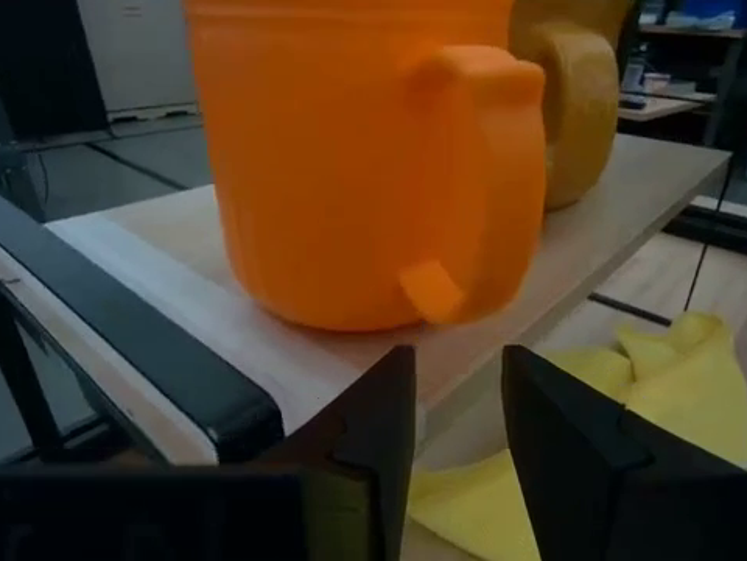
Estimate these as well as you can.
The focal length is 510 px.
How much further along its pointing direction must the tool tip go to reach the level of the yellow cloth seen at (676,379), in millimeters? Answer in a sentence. The fingertips would draw even with the yellow cloth seen at (676,379) after a forward move of 177 millimeters.
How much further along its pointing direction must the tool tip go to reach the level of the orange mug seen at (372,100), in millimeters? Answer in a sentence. The fingertips would draw even with the orange mug seen at (372,100) after a forward move of 21 millimeters.
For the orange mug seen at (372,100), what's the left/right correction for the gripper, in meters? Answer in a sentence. To line the gripper up with the orange mug seen at (372,100), it needs to move 0.021 meters left.
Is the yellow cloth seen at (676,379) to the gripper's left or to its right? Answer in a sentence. To bring the tool in line with the yellow cloth seen at (676,379), nudge it right.
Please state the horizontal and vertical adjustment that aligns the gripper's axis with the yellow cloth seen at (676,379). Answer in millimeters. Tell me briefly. You'd move 147 millimeters right and 105 millimeters down.
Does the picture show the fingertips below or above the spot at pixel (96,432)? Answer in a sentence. In the picture, the fingertips are above the spot at pixel (96,432).
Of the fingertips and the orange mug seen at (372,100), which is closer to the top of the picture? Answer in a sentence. The orange mug seen at (372,100) is nearer the top of the picture than the fingertips.
